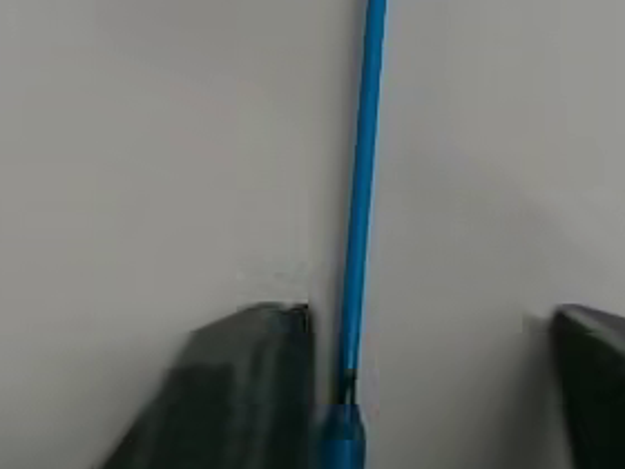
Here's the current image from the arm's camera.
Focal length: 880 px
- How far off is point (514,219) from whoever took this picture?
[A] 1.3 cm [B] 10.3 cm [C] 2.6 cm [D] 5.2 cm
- [B]
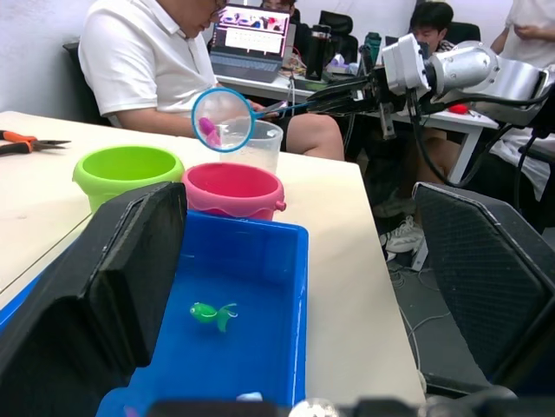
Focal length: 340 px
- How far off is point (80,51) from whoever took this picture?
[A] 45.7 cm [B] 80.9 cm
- [B]
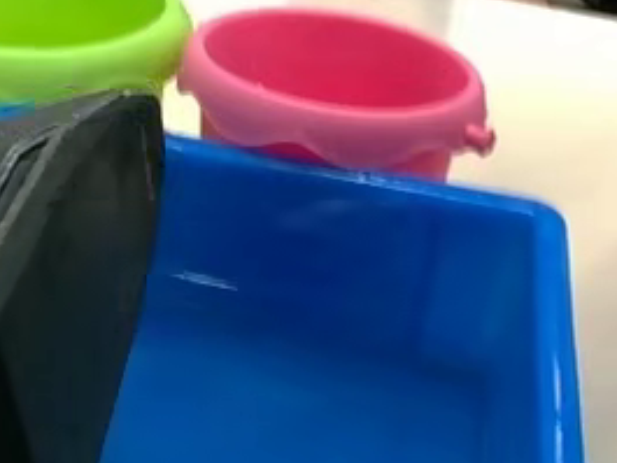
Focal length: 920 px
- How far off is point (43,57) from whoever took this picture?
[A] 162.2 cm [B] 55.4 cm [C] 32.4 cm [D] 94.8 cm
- [C]
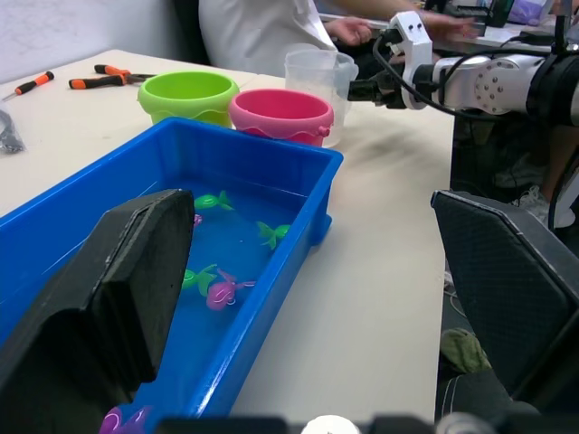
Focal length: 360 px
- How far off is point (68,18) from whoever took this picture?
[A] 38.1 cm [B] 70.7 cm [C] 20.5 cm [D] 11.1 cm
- [B]
